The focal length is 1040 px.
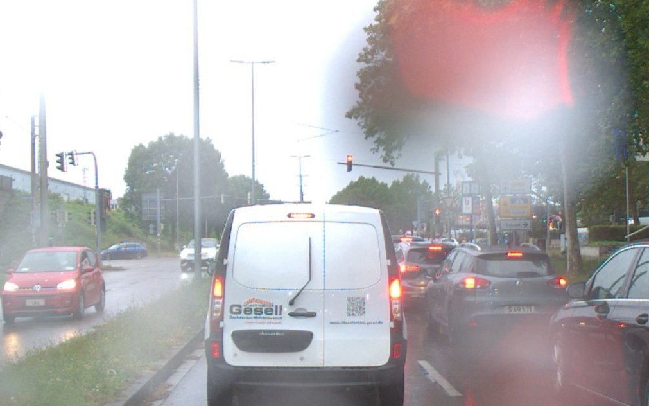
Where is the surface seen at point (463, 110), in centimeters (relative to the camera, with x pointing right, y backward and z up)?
(511, -3833, 326)

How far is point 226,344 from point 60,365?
9.70 feet

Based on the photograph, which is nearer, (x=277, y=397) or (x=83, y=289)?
(x=277, y=397)

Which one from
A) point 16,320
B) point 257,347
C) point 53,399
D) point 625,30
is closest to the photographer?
point 53,399

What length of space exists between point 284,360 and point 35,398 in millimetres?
2008

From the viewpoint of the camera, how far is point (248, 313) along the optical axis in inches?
341

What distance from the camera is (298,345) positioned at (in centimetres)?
864

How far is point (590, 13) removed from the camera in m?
20.9

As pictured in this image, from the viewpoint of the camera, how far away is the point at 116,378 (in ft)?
32.2

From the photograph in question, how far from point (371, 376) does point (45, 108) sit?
5008 centimetres

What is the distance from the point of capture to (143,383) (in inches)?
384

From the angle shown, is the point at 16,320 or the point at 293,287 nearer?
the point at 293,287

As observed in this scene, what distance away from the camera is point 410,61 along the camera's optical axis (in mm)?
37497

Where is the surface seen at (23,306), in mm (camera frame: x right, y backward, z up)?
(-6307, -21680, -2066)

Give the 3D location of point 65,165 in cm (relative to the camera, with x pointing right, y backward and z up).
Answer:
(-1579, -6352, 217)

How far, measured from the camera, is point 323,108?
8707 millimetres

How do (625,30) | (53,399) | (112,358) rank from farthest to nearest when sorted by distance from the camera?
1. (625,30)
2. (112,358)
3. (53,399)

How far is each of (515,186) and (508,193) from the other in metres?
0.47

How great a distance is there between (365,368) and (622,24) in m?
20.6

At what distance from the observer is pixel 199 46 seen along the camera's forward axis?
81.0ft

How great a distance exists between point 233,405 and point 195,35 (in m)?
17.0

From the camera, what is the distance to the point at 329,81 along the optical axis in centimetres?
863

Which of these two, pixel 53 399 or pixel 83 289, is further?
pixel 83 289
